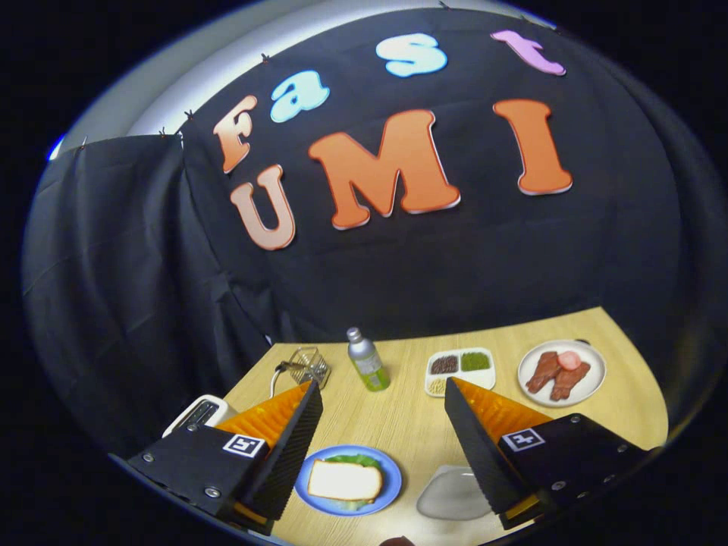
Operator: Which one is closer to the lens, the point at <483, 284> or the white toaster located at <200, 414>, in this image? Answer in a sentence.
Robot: Checking the point at <483, 284> against the white toaster located at <200, 414>, the one with less depth is the white toaster located at <200, 414>.
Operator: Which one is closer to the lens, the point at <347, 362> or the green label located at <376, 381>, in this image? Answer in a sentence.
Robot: Checking the point at <347, 362> against the green label located at <376, 381>, the one with less depth is the green label located at <376, 381>.
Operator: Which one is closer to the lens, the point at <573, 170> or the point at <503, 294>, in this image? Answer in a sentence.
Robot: Checking the point at <573, 170> against the point at <503, 294>, the one with less depth is the point at <573, 170>.
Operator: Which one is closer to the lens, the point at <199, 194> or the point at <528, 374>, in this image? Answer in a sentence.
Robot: Checking the point at <199, 194> against the point at <528, 374>, the one with less depth is the point at <528, 374>.
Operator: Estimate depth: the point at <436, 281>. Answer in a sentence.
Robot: Measured from the camera, the point at <436, 281> is 65.1 cm away.
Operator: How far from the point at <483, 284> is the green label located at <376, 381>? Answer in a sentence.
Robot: Measured in 3D, the distance from the green label located at <376, 381> to the point at <483, 284> is 38.5 cm.
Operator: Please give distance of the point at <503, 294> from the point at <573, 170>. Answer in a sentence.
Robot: A straight line from the point at <503, 294> to the point at <573, 170> would be 41.8 cm long.
